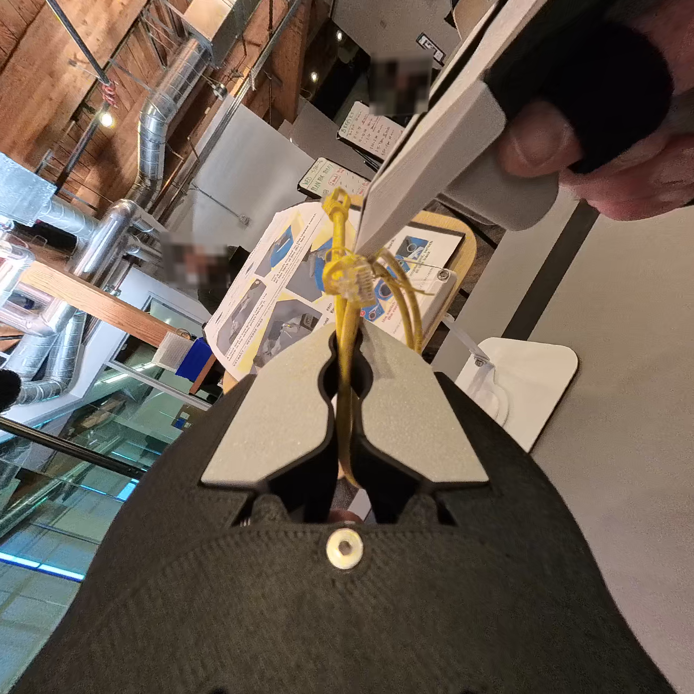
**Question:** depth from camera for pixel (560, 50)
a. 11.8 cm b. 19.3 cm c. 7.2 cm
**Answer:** c

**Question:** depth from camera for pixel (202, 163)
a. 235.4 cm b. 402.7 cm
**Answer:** b

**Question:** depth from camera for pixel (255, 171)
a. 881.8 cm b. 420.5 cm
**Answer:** b

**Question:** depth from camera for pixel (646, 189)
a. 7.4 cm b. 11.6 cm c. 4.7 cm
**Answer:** b

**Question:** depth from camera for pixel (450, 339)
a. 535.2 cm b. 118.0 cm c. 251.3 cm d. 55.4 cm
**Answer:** d

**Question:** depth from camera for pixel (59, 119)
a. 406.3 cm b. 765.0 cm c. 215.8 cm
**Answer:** c

